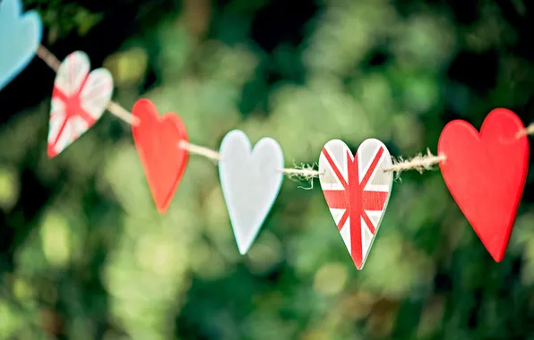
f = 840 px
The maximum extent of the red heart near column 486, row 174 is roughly 9.6 centimetres.
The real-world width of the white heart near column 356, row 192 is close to 4.7 centimetres.
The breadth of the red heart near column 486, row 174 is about 5.3 centimetres.
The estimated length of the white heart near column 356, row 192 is 8.7 centimetres.
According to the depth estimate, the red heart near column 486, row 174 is 54.0 centimetres from the camera.
